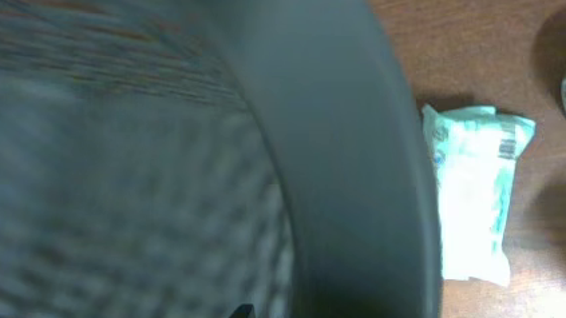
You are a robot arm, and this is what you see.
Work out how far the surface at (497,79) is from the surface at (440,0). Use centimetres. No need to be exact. About 7 centimetres.
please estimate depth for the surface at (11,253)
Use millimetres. About 370 millimetres.
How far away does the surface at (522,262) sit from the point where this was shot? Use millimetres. About 307 millimetres.
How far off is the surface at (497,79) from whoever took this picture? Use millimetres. About 304 millimetres.
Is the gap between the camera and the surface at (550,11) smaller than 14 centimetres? No.
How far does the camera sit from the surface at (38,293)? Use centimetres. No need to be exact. About 37 centimetres.
